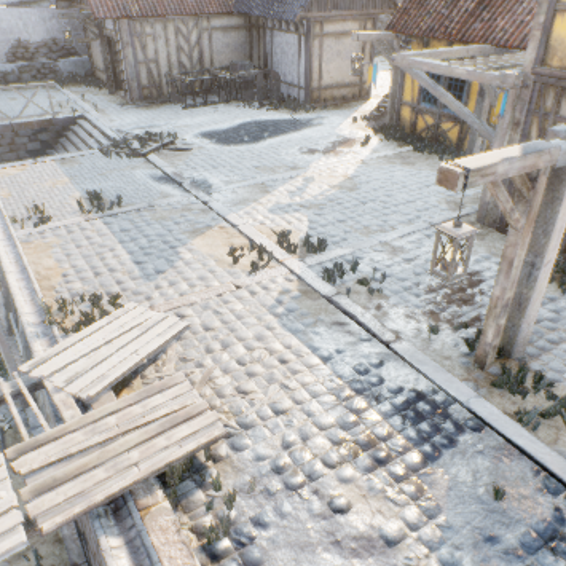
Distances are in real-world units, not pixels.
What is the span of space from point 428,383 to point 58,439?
14.7 feet

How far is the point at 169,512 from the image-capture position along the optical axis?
4817mm

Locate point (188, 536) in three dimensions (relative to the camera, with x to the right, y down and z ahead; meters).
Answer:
(-0.90, 2.42, 4.78)

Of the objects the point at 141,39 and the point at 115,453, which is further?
the point at 141,39

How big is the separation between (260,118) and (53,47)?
38.6ft

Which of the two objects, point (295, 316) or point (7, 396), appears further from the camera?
point (295, 316)

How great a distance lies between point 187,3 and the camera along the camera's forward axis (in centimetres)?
1965

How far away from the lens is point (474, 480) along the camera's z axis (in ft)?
17.3

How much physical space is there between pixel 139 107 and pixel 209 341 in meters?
15.0

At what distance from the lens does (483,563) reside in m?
4.52

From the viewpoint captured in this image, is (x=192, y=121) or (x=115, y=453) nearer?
(x=115, y=453)

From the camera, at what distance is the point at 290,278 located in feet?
29.1

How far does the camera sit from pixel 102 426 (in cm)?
564

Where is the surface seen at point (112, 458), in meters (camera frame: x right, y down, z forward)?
(-1.77, 1.83, 5.25)

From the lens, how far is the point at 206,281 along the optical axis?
28.8 feet

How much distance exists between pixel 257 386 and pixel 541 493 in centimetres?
340

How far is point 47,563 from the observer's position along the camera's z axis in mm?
7861

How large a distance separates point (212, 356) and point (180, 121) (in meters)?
12.9

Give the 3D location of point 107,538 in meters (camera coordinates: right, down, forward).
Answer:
(-1.64, 2.39, 4.69)

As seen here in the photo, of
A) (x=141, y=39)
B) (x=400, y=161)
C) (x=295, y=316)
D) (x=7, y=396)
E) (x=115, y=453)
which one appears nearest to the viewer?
(x=115, y=453)

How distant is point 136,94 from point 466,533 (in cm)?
1939

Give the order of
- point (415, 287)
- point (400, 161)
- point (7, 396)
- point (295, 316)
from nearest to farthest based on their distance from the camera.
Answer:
1. point (7, 396)
2. point (295, 316)
3. point (415, 287)
4. point (400, 161)

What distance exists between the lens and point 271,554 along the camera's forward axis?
4618 mm
